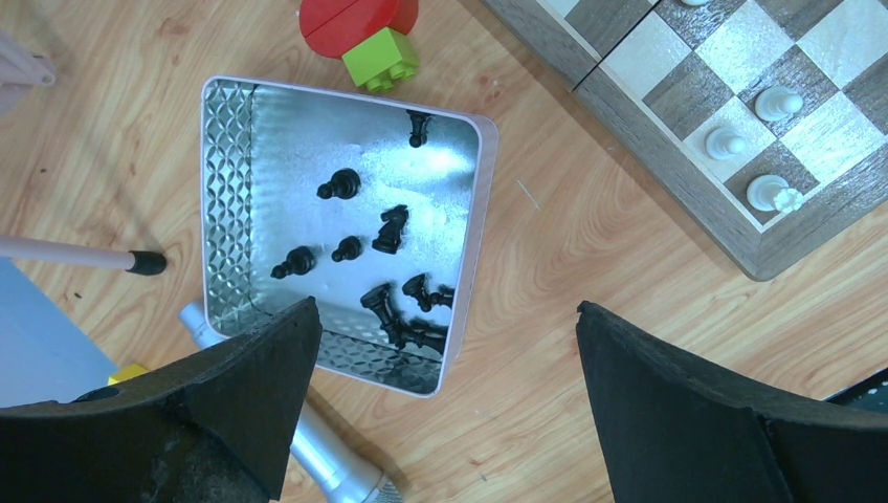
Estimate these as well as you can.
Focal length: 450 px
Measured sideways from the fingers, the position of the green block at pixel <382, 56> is 0.04 m to the left.
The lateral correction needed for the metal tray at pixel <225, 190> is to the left.
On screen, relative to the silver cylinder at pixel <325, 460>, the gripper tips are higher.
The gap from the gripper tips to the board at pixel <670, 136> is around 0.16 m.
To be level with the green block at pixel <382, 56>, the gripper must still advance 0.16 m.
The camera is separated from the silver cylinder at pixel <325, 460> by 0.34 m.
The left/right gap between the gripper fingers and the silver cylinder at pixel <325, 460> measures 0.09 m to the left.
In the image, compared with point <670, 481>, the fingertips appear higher.
